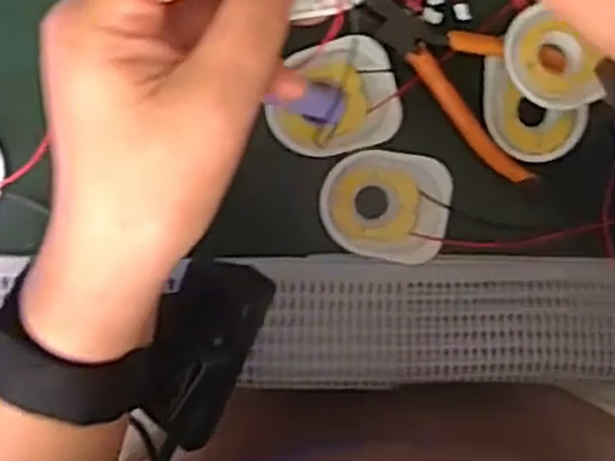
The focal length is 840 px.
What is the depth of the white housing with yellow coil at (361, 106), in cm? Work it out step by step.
Opposite edges: (264, 111), (403, 111)
True size ≈ 6.2 cm
Apparent size = 403 - 264 = 139 px
Distance from the camera = focal length × true size / apparent size = 840 × 6.2 / 139 = 37.5 cm
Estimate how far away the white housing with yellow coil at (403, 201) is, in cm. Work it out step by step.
Opposite edges: (319, 199), (451, 199)
True size ≈ 6.0 cm
Apparent size = 451 - 319 = 132 px
Distance from the camera = focal length × true size / apparent size = 840 × 6.0 / 132 = 38.2 cm
